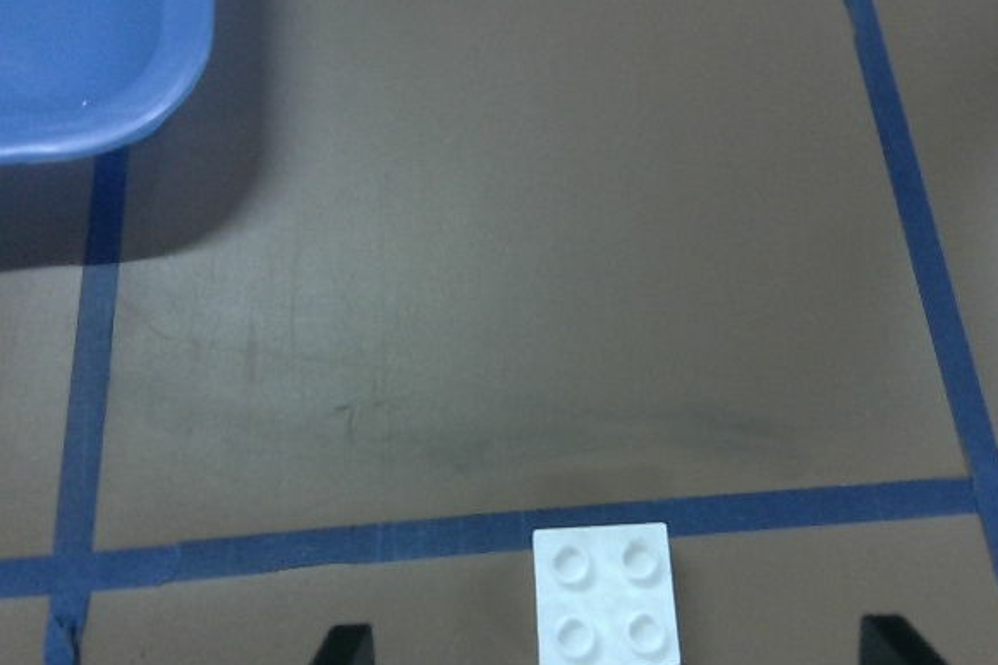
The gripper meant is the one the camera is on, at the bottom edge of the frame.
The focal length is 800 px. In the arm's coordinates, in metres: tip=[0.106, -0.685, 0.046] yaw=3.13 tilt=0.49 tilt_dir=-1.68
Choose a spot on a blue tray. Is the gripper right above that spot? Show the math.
Blue tray: at (105, 18)
Where the gripper would land: (600, 643)
Gap right in the picture ≈ -0.151 m
Gap up in the picture ≈ 0.189 m
Picture right, in the arm's axes = (cos(yaw), sin(yaw)) = (cos(3.13), sin(3.13)) = (-1.000, 0.012)
Picture up, in the arm's axes = (-sin(yaw), cos(yaw)) = (-0.012, -1.000)
Move = gap right × picture right + gap up × picture up = -0.151 × (-1.000, 0.012) + 0.189 × (-0.012, -1.000) = (0.149, -0.191) m
Goal = tip + move = (0.106, -0.685) + (0.149, -0.191) = (0.255, -0.876) m
Distance to move = √(0.149² + (-0.191)²) = 0.242 m
Lined up (within 0.02 m)? 0.242 ≥ 0.02, so no
